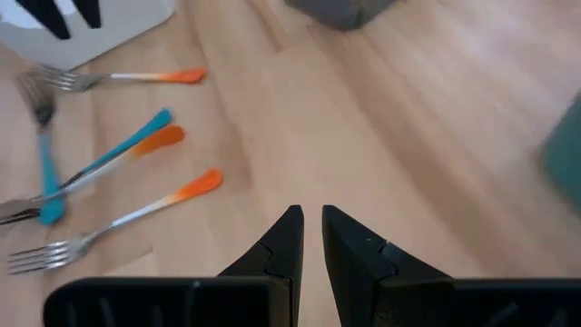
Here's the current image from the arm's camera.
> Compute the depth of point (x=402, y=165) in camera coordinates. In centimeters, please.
Depth: 22.9 cm.
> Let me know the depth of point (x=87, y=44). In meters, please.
I'd say 0.345 m.
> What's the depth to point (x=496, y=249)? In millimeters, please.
Close to 190 mm.
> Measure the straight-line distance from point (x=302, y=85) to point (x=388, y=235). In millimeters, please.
160 mm or so.
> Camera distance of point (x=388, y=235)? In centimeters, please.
About 20.5 cm from the camera.
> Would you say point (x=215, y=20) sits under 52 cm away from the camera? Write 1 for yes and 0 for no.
1
